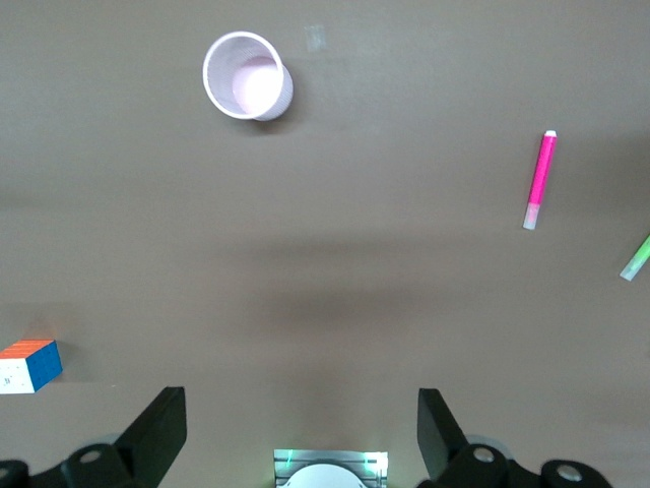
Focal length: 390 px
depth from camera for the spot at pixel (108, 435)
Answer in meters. Maybe 0.689m.
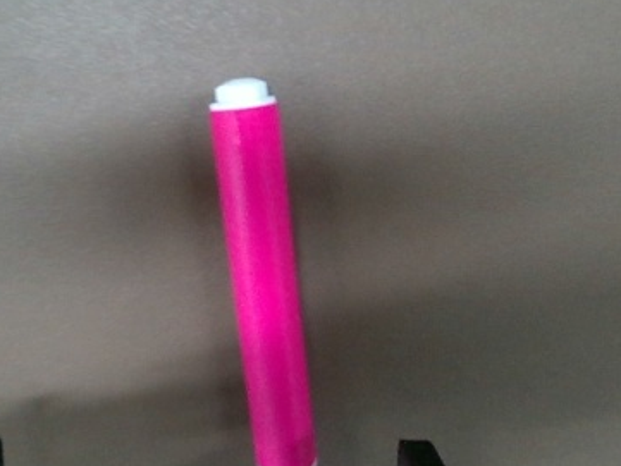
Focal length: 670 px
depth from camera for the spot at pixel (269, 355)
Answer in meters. Maybe 0.158m.
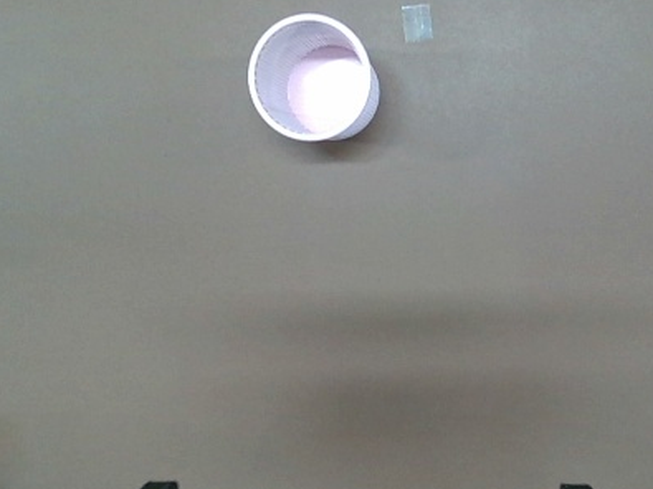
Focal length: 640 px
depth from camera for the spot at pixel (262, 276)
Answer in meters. Maybe 0.595m.
